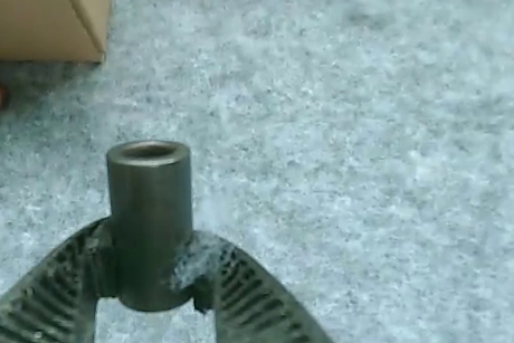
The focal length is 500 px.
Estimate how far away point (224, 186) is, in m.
0.18
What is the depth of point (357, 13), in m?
0.19
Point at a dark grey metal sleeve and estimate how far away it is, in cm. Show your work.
Position in the image: (148, 171)
Edges: (148, 141), (151, 311)
Size in pixels = sqrt((151 - 148)**2 + (311 - 141)**2) = 170 px
Physical size ~ 3.8 cm
Depth = focal length * physical size / size in pixels = 500 * 3.8 / 170 = 11.2 cm
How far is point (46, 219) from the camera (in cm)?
17.9
